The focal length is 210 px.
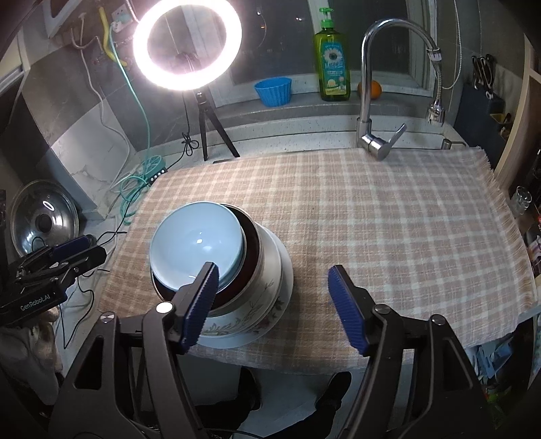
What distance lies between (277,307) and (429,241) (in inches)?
10.45

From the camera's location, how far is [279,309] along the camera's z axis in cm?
24.1

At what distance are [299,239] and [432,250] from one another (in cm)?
22.8

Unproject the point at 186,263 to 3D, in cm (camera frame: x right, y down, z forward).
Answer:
(-9.5, 5.5, 21.3)

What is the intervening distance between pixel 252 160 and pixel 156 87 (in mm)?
409

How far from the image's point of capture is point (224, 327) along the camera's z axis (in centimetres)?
22.2

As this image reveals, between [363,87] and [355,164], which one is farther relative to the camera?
[355,164]

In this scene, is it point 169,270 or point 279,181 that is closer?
point 169,270

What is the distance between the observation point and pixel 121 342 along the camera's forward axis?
5.5cm

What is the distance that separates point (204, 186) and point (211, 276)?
1.277 feet

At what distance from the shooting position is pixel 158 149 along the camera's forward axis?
2.186 feet

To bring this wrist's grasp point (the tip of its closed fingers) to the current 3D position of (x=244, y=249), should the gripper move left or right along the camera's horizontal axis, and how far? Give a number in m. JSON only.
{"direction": "left", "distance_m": 0.028}

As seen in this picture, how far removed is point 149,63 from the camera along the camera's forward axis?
1.088ft

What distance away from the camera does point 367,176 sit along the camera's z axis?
0.382m

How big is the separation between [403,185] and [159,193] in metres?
0.569

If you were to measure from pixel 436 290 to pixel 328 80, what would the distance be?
1.771 feet

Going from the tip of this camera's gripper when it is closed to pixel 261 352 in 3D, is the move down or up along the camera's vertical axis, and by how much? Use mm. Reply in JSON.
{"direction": "down", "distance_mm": 147}

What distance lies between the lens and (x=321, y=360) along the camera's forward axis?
0.692ft

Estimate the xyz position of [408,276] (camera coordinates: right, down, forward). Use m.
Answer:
(0.202, 0.093, 0.250)

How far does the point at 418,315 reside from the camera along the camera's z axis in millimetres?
212

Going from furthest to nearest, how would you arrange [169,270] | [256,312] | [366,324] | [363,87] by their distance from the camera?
[363,87] → [256,312] → [169,270] → [366,324]

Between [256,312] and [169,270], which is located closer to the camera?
[169,270]

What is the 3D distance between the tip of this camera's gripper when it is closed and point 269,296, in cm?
12.7

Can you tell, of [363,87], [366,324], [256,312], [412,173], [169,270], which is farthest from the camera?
[412,173]

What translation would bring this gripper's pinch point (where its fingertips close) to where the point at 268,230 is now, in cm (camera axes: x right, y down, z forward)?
(-0.7, -1.1, 19.0)

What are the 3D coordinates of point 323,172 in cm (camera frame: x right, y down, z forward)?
(10.5, -8.4, 41.4)

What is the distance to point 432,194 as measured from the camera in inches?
12.73
